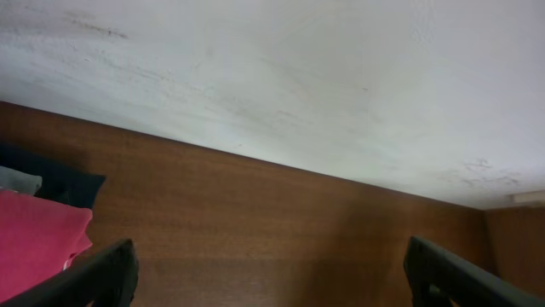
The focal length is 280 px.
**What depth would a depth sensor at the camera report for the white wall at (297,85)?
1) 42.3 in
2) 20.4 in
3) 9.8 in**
3

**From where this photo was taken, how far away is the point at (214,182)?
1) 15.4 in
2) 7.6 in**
1

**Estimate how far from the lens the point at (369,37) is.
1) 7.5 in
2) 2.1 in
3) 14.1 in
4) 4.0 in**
1

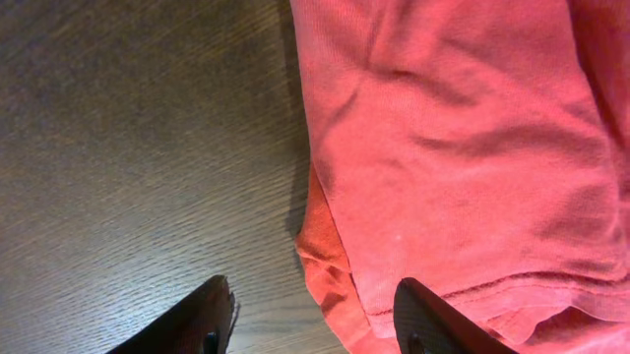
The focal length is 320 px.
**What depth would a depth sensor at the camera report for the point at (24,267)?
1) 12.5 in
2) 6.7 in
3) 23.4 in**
2

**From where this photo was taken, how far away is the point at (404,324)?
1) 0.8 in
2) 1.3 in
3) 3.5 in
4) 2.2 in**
3

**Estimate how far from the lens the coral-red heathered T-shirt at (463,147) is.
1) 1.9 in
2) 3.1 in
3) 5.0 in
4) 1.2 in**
3

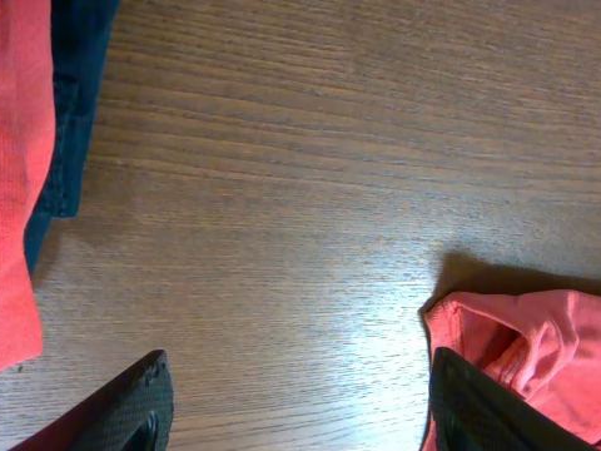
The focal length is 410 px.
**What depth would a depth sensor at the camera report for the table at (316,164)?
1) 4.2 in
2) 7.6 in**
2

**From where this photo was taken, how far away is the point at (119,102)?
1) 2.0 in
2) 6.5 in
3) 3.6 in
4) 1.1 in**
2

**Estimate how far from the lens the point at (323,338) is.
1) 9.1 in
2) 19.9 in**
1

